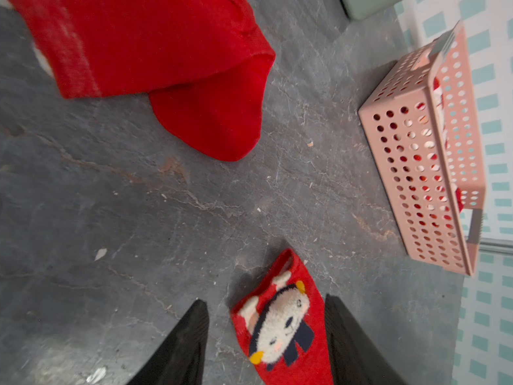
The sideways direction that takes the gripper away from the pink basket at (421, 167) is left.
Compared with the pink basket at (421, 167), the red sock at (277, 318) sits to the left in the photo.
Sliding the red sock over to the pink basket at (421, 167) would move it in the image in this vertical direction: up.
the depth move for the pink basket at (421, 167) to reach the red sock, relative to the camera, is closer
